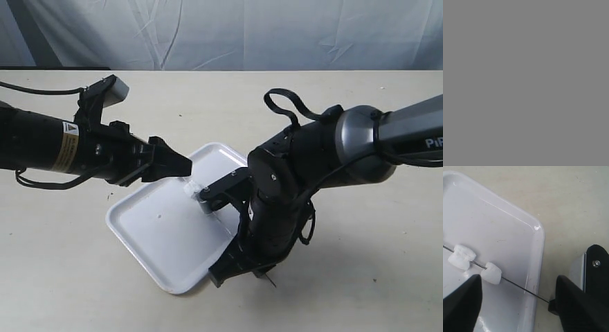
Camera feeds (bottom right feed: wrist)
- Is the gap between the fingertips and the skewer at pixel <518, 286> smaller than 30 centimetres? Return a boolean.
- true
